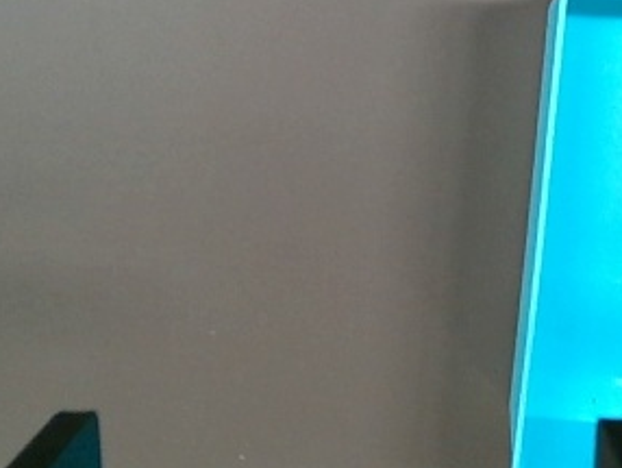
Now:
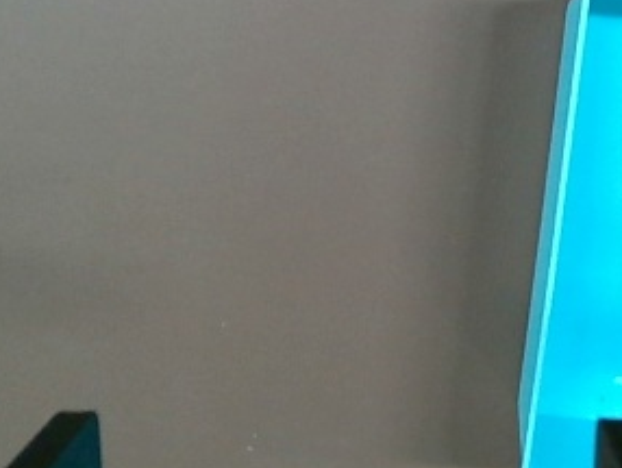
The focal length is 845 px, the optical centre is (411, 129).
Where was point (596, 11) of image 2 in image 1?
[576, 11]
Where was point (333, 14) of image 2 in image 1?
[316, 20]
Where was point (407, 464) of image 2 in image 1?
out of view
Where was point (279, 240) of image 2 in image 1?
[267, 247]
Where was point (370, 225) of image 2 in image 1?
[358, 230]
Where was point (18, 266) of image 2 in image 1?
[6, 279]
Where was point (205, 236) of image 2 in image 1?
[193, 245]
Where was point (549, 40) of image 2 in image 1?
[531, 41]
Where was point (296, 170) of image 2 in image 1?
[282, 177]
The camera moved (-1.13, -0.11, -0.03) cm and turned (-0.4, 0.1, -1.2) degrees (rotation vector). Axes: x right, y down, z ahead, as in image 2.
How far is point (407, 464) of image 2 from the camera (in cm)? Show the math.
In image 1: out of view, so can't triangulate
Estimated depth: about 61.1 cm
